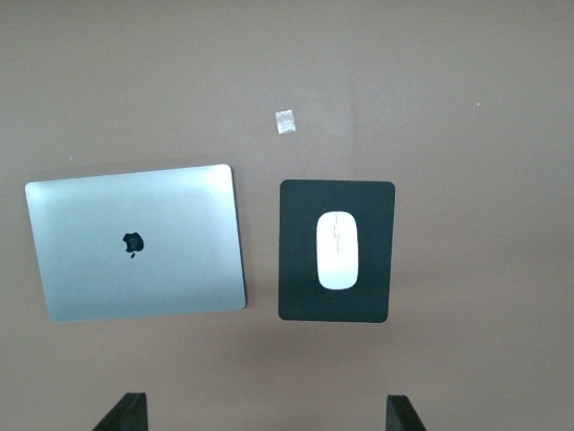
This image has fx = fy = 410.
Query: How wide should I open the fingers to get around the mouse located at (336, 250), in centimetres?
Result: Roughly 5.9 centimetres.
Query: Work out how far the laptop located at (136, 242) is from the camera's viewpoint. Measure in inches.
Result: Somewhere near 23.3 inches.
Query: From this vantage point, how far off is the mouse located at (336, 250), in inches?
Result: I'd estimate 23.4 inches.
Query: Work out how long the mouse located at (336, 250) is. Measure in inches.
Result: Around 4.5 inches, longest side.
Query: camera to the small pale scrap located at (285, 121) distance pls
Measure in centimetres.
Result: Approximately 56.8 centimetres.
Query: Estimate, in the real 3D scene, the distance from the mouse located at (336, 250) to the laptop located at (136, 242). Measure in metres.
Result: About 0.292 metres.
